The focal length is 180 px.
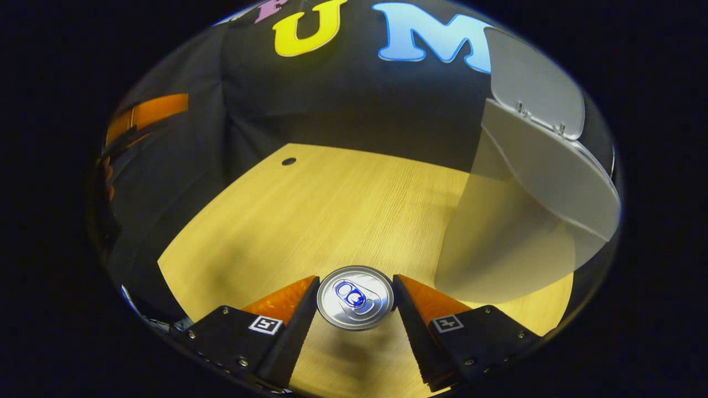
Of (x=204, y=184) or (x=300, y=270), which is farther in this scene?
(x=204, y=184)

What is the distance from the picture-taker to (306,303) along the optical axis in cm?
10.0

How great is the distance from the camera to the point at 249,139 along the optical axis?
685 mm

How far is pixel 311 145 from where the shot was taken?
672 millimetres

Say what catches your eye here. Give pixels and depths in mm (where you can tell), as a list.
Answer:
- garbage bin (514, 221)
- worktop (332, 210): 401 mm

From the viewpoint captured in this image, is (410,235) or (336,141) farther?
(336,141)

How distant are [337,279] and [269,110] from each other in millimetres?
743

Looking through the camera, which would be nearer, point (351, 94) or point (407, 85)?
point (407, 85)

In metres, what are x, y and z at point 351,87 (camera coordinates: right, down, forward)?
(-0.009, -0.385, 0.406)

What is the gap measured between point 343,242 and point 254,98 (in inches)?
28.79

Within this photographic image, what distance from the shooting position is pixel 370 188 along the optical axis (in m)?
0.449

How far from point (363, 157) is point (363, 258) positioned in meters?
0.393

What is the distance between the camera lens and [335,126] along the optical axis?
0.547 meters

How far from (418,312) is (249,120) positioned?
91.4 centimetres

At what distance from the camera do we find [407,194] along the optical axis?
0.419 meters

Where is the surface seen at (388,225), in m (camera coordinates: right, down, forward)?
(0.070, 0.049, 0.356)

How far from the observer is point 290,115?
55.8cm

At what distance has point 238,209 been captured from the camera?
45.0 cm
